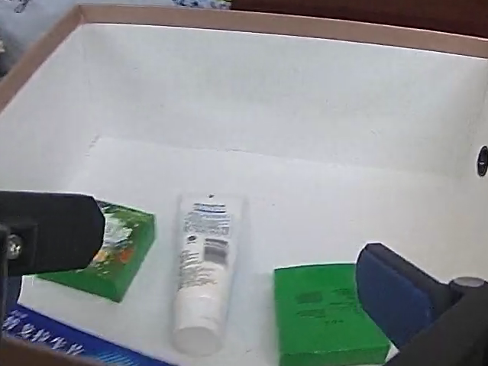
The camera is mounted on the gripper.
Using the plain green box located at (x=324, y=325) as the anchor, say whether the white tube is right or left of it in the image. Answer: left
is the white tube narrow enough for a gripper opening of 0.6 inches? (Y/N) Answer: N
